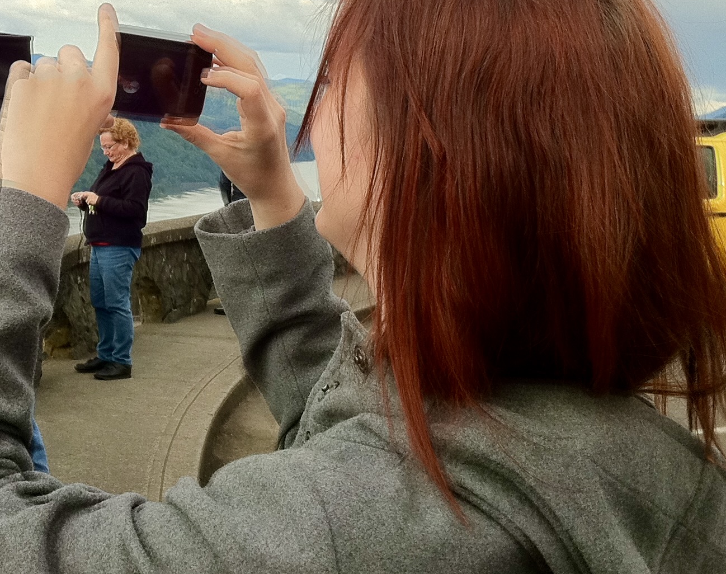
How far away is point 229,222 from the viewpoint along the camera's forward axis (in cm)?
145

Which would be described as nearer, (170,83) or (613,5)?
(613,5)

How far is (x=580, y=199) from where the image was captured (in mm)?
902

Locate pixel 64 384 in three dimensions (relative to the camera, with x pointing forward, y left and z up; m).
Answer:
(6.15, 2.05, -0.67)

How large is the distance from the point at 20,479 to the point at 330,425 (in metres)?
0.34

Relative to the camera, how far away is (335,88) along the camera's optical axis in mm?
1045

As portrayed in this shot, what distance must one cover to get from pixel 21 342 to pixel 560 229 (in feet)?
1.87

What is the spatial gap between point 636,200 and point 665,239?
0.07m

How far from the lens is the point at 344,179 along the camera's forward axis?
3.44 ft

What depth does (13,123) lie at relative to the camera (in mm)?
999

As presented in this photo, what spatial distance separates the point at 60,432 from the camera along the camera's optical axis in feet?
16.8

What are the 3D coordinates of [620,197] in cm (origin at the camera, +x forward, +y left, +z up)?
(92, -26, 9)

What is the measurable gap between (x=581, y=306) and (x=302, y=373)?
1.93 ft

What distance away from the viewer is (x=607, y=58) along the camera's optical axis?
0.93 meters

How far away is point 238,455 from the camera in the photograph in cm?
535

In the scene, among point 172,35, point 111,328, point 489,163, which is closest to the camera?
point 489,163

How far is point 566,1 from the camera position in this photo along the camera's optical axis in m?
0.94

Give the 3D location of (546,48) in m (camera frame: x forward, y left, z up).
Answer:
(0.92, -0.19, 0.24)

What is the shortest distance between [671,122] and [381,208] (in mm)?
323

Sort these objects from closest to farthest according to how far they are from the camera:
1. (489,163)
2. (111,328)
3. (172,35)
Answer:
(489,163), (172,35), (111,328)

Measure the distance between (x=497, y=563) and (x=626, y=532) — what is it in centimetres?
14

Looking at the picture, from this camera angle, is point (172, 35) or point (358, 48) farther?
point (172, 35)

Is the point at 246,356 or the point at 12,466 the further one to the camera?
the point at 246,356
